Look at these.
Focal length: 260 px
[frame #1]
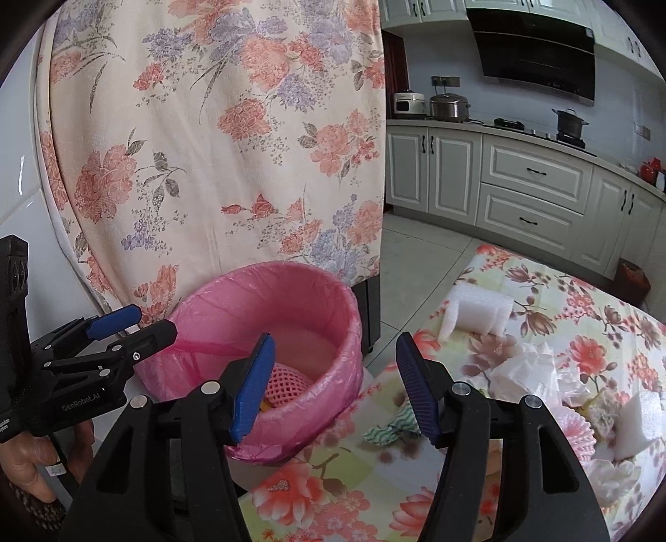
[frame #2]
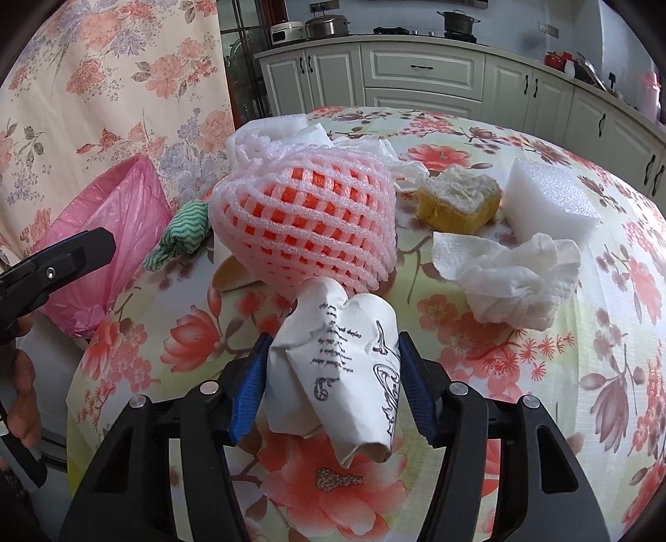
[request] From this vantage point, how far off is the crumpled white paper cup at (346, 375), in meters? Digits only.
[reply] 0.077
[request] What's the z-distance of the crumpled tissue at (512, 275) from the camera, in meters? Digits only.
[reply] 0.103
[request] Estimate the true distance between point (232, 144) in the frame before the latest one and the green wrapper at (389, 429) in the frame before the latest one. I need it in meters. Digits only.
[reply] 0.427
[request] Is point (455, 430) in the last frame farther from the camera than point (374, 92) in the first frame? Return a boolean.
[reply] False
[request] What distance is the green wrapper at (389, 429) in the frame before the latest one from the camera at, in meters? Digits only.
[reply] 0.201
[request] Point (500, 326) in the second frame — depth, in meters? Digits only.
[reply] 0.129
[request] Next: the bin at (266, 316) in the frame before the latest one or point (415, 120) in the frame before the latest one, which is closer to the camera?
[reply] bin at (266, 316) in the frame before the latest one
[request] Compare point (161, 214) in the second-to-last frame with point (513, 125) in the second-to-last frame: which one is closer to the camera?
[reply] point (161, 214) in the second-to-last frame
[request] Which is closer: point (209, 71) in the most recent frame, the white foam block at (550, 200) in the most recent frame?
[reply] white foam block at (550, 200) in the most recent frame
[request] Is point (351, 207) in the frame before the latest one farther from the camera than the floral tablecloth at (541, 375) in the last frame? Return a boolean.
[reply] True
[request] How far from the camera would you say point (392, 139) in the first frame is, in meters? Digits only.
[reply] 1.654
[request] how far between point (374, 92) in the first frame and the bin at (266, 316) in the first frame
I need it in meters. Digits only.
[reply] 0.543
